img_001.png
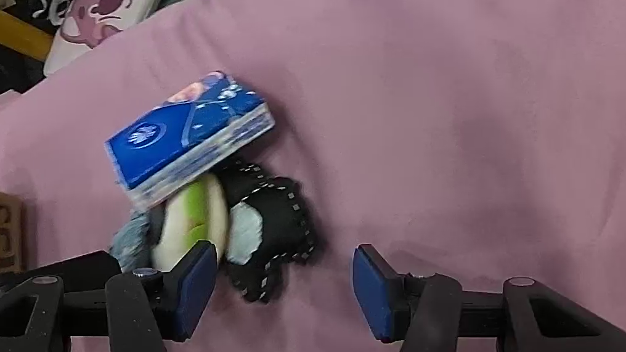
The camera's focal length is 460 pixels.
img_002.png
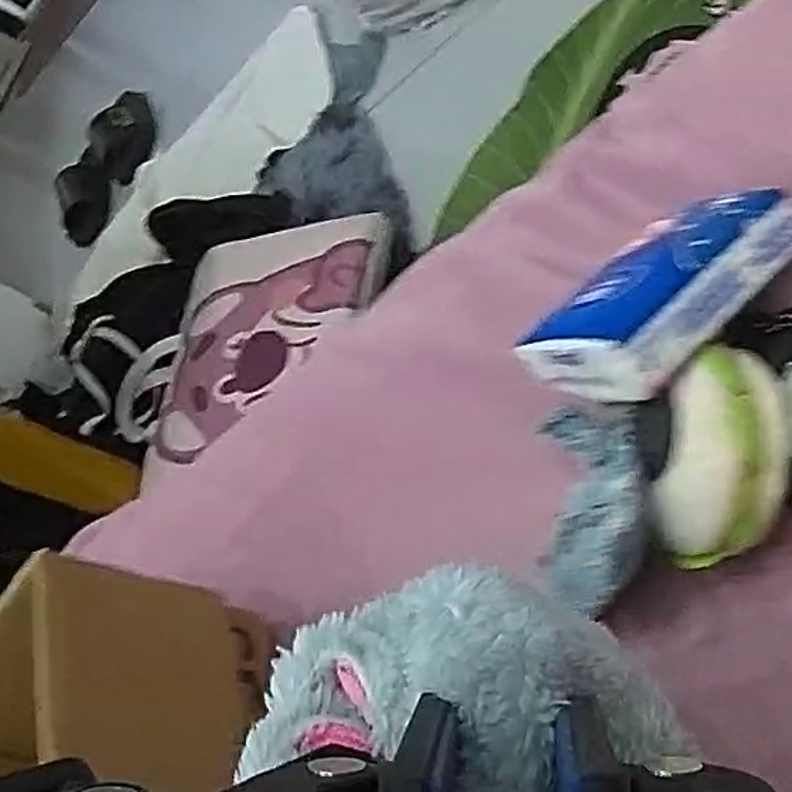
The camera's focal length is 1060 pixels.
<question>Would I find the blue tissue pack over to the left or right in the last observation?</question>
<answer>right</answer>
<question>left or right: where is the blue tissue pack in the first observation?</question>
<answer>left</answer>
